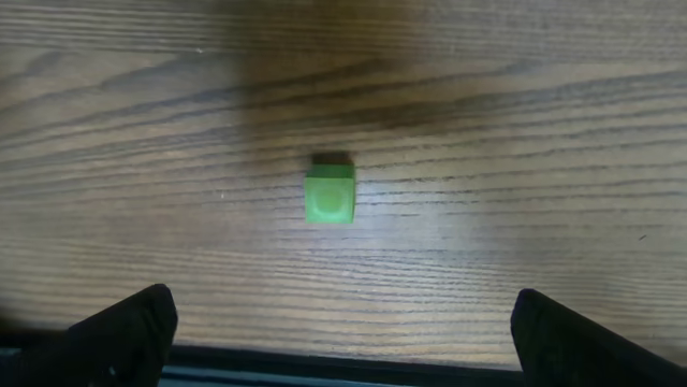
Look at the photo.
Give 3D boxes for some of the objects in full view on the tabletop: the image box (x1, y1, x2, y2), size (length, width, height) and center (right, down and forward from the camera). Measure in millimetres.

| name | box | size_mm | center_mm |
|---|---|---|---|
| green cube | [305, 164, 355, 224] | [27, 24, 27] | [-6, -2, 196] |

